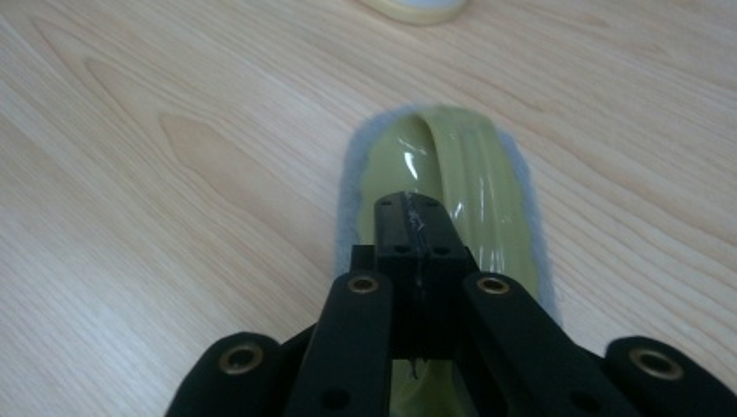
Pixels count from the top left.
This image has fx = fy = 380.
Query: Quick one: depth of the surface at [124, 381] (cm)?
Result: 13.0 centimetres.
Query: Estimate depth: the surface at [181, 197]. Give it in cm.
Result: 16.3 centimetres.
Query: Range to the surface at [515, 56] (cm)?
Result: 21.8 centimetres.
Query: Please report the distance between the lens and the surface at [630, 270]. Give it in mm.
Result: 162 millimetres.
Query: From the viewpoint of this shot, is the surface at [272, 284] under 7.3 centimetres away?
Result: No.
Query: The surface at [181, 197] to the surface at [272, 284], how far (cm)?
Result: 5.7 centimetres.
